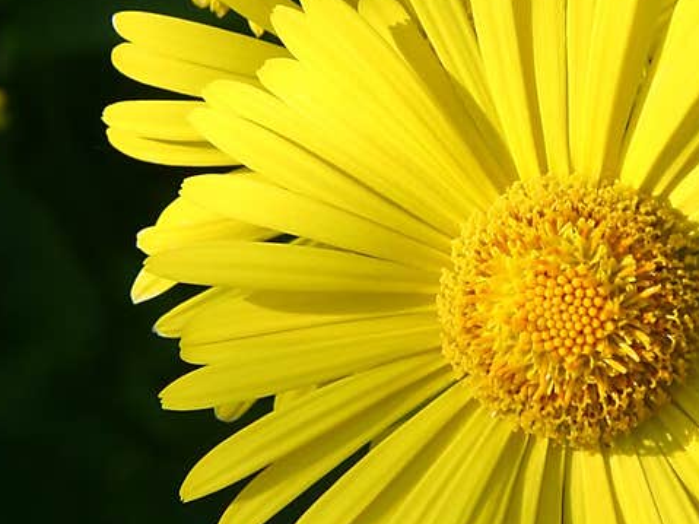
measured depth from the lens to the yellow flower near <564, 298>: 206 mm
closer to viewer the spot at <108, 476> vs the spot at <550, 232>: the spot at <550, 232>
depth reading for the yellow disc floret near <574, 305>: 207 mm
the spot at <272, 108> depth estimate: 200 mm
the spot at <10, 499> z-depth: 331 mm
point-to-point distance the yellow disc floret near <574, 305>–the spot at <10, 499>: 142 mm
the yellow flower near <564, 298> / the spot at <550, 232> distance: 5 mm
